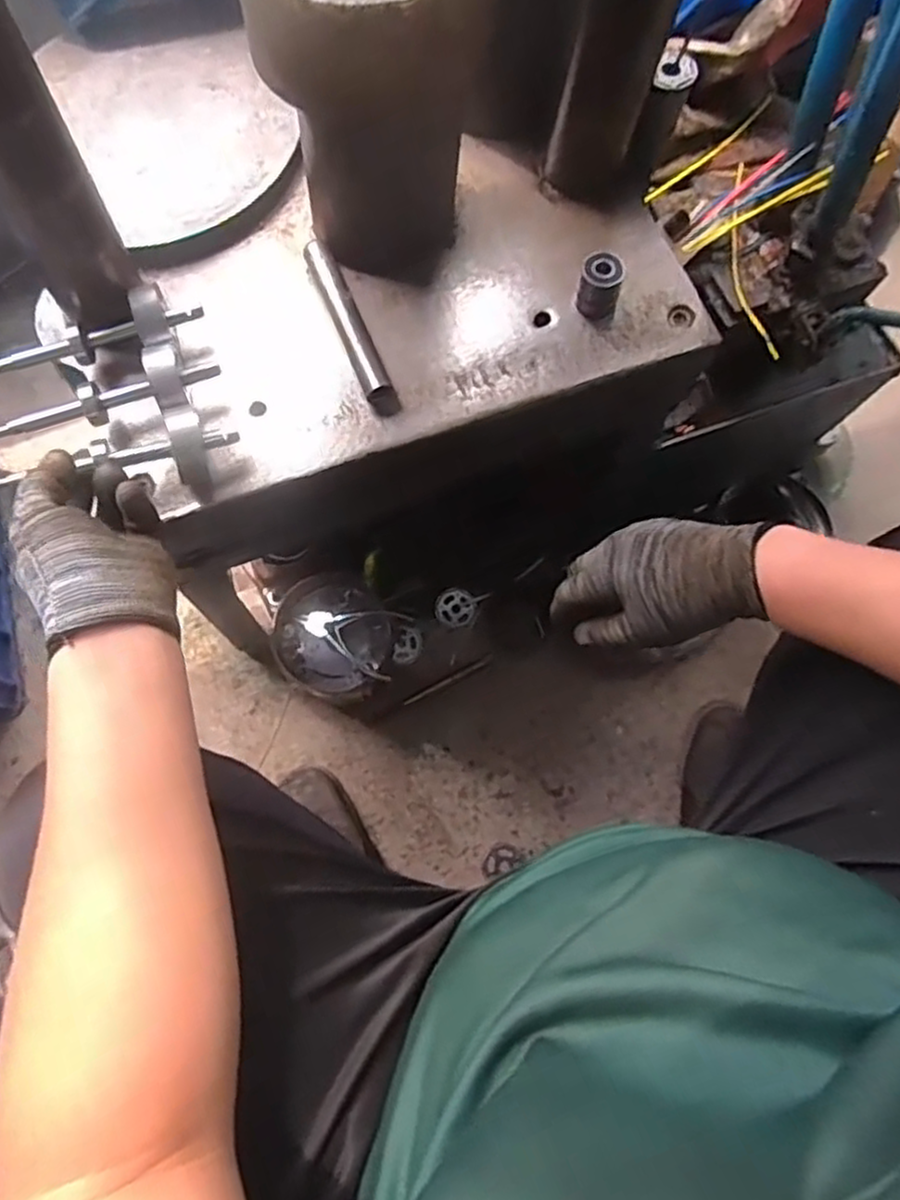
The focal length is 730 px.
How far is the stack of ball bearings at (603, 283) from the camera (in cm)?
53.9
